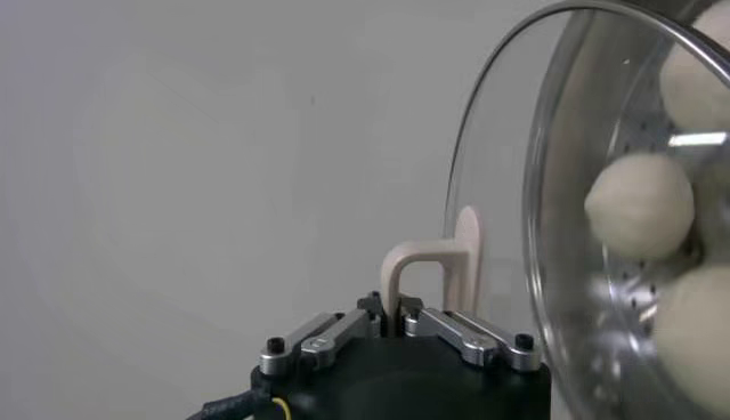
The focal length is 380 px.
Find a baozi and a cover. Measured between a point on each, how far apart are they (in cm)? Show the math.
Baozi: at (639, 204), depth: about 25.1 cm
Cover: at (502, 183), depth: about 51.4 cm
Difference across the image: about 3.6 cm
Depth difference = 51.4 - 25.1 = 26.3 cm
Distance = sqrt(difference across the image^2 + depth difference^2) = sqrt(3.6^2 + 26.3^2) = 26.5 cm
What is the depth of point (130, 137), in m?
0.541
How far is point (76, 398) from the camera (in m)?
0.582
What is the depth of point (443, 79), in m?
0.501
